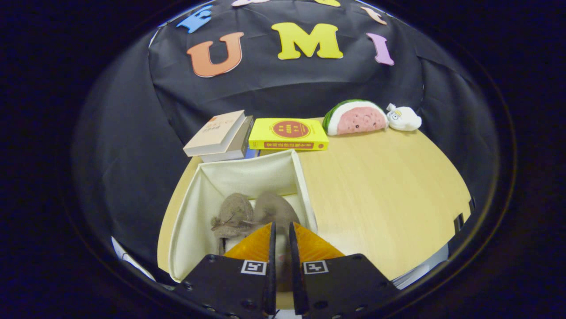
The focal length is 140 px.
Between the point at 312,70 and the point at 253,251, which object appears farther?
the point at 312,70

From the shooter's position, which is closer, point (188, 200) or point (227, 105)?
point (188, 200)

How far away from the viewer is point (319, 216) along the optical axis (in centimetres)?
27.8

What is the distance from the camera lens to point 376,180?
34.1 cm

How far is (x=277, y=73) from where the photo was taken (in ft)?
1.985

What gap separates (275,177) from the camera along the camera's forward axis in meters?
0.253

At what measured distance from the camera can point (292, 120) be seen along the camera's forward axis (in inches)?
21.64

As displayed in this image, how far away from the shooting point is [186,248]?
12.5cm

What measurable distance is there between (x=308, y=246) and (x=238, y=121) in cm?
53.1

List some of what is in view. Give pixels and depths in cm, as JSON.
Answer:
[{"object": "yellow book", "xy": [288, 134], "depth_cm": 46.6}, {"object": "watermelon plush", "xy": [355, 117], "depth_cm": 47.1}, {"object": "white plush", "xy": [403, 118], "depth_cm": 46.2}, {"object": "wooden table", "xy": [380, 185], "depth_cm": 32.2}, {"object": "storage box", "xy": [195, 208], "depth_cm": 19.0}]

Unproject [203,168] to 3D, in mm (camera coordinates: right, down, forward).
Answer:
(-160, 13, 238)

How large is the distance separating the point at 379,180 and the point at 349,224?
0.182 meters

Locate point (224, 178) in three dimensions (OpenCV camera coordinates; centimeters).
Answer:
(-12.0, 3.6, 25.3)

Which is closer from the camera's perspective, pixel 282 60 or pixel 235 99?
pixel 282 60

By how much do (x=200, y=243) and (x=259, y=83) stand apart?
787mm

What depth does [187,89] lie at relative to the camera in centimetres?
57.2

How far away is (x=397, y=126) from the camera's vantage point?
499 millimetres

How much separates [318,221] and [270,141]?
297 mm
